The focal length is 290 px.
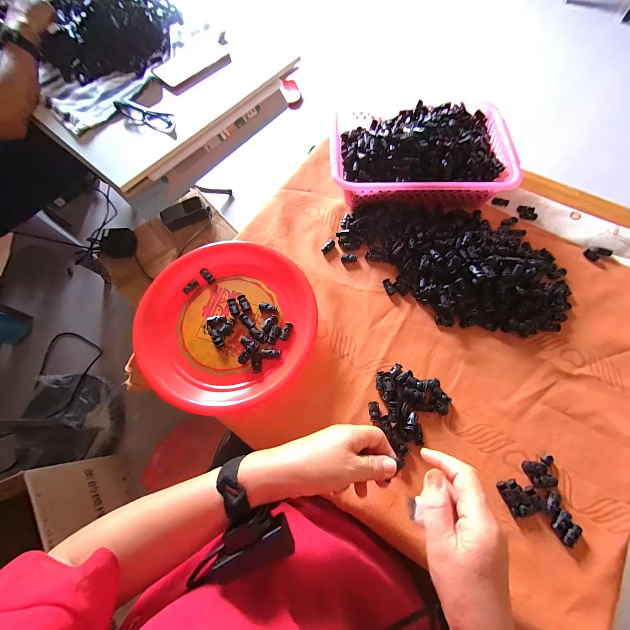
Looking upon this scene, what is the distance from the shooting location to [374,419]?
0.396 m

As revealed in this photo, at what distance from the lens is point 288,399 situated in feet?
1.298

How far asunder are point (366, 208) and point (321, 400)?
0.336m

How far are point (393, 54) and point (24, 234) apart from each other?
6.670 feet

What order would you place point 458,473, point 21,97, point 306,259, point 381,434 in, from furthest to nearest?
point 21,97 > point 306,259 > point 381,434 > point 458,473

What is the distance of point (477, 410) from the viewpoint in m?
0.401

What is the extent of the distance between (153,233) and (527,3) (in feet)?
8.297

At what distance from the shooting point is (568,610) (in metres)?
0.325

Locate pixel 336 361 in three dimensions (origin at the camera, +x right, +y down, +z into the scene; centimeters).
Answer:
(3.1, 7.0, 42.8)

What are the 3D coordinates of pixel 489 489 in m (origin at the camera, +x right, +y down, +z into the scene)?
(0.224, 0.223, 0.367)

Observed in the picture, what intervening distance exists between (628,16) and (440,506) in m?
2.621

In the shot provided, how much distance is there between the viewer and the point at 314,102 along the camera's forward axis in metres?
1.432

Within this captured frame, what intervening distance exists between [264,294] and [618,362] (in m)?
0.535

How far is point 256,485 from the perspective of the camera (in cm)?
26.7

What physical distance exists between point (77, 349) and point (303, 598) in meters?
1.196

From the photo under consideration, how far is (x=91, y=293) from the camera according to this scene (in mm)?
1103

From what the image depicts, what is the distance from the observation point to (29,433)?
827mm

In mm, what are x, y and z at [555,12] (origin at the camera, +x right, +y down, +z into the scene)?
(1424, -1789, 1697)

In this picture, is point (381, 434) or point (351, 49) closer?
point (381, 434)

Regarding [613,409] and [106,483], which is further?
[106,483]

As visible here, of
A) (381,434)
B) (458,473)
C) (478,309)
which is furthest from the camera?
(478,309)

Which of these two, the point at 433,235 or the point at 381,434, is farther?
the point at 433,235

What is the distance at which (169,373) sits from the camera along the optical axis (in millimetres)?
395
